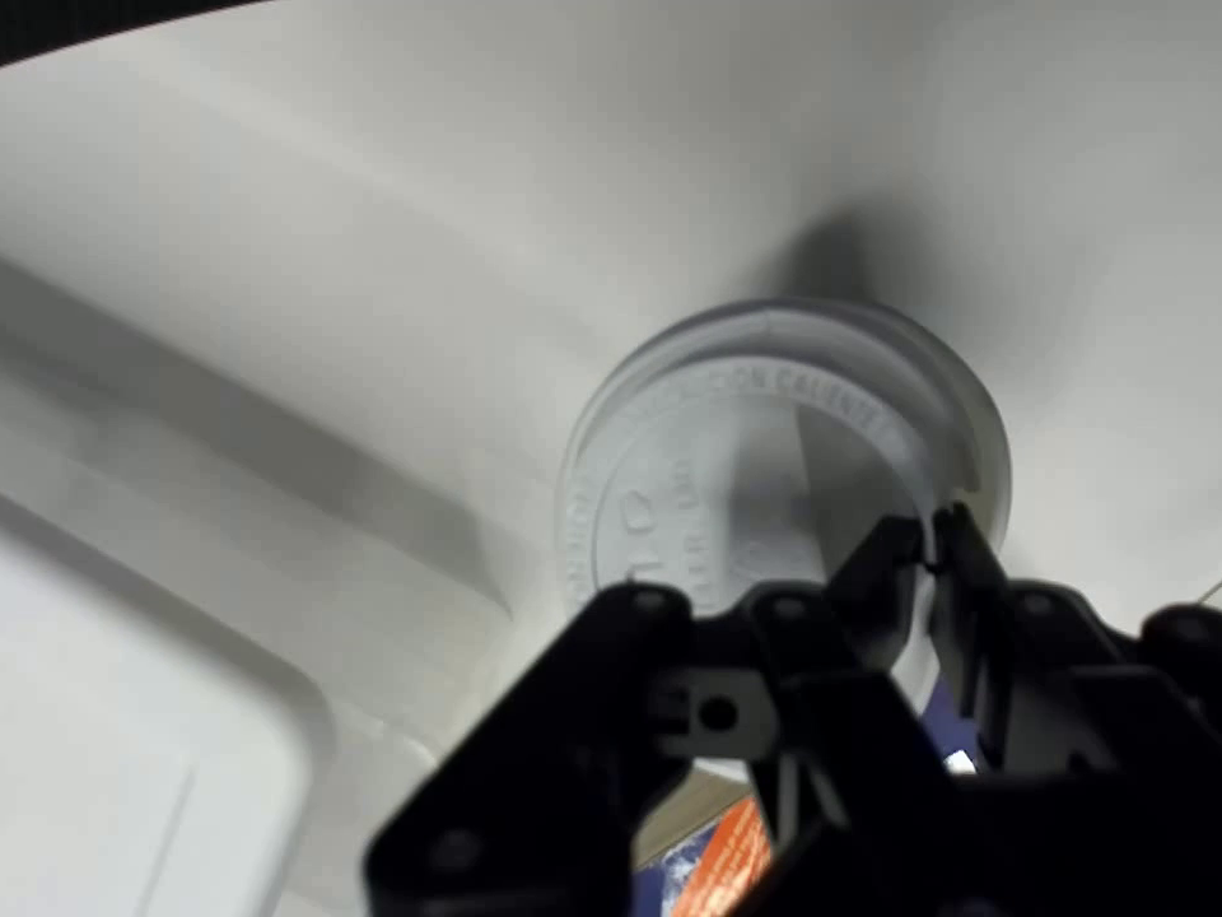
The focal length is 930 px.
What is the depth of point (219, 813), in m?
0.201
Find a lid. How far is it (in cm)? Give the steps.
Location: (704, 473)
Opposite edges: (561, 503), (981, 389)
Size in pixels = √((981 - 561)² + (503 - 389)²) = 435 px
Real size ≈ 9.0 cm
Depth = focal length × real size / size in pixels = 930 × 9.0 / 435 = 19.2 cm
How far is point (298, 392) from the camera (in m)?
0.312
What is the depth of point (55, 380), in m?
0.319
